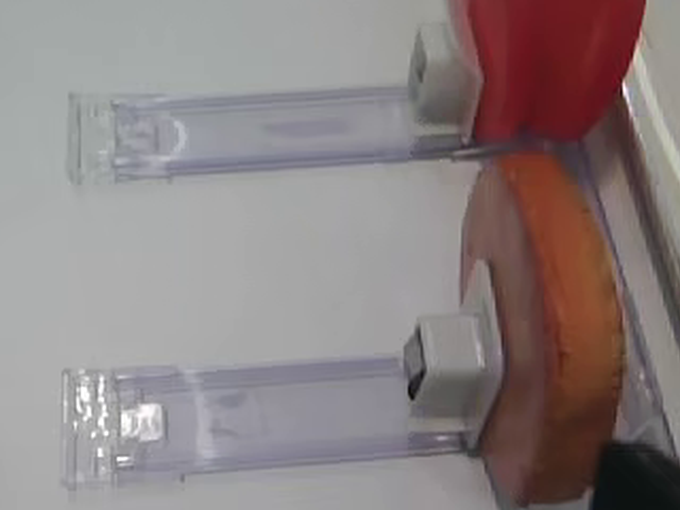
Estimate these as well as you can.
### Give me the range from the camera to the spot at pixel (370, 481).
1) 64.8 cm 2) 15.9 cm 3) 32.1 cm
3

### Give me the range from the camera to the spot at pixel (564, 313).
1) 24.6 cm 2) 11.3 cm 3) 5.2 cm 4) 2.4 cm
1

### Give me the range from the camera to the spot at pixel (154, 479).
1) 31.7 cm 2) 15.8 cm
1

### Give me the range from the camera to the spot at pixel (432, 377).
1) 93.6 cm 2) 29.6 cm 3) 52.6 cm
2

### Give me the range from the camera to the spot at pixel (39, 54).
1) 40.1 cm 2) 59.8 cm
1

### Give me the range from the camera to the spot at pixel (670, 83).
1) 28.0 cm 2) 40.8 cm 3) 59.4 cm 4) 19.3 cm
2

